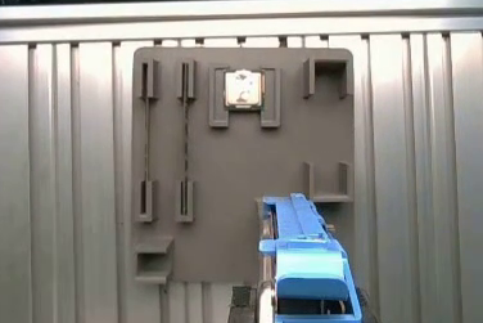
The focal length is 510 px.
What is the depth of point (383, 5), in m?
0.49
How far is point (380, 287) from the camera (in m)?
0.48
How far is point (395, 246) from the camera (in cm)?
47.9
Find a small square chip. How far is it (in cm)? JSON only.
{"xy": [243, 90], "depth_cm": 46.4}
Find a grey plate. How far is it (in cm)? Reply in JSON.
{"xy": [240, 227], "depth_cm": 47.0}
